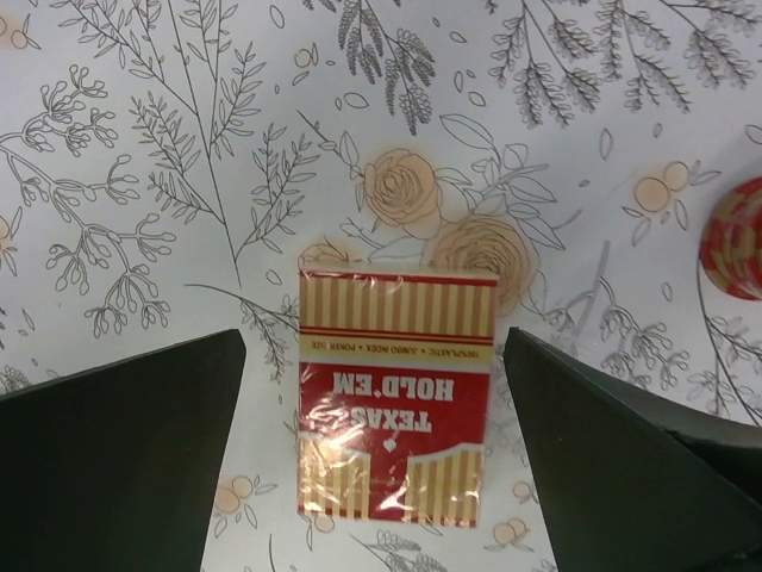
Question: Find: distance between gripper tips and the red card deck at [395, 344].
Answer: 1.0 centimetres

